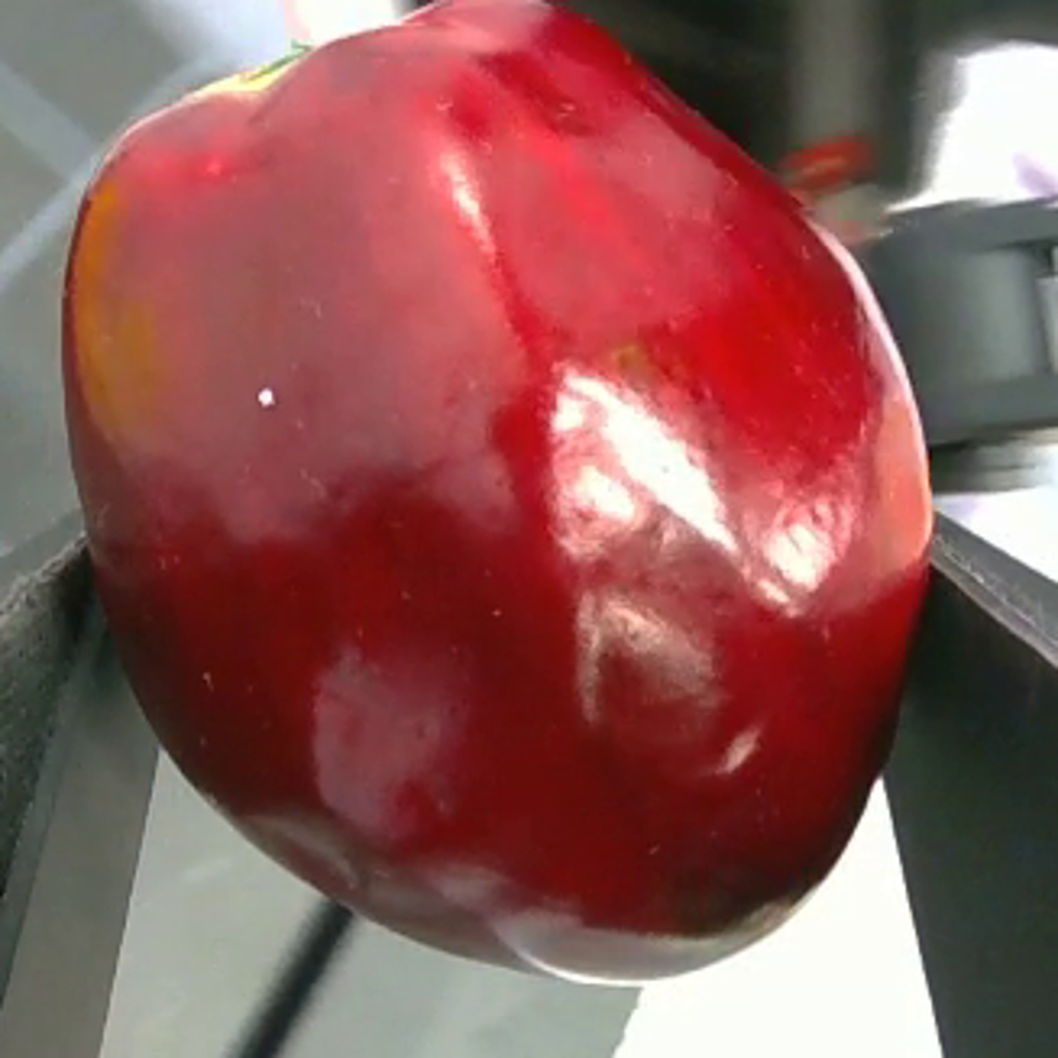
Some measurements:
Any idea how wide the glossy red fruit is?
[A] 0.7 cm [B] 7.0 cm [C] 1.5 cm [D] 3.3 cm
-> B
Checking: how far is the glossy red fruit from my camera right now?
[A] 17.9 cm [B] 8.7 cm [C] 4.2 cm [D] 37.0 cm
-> B
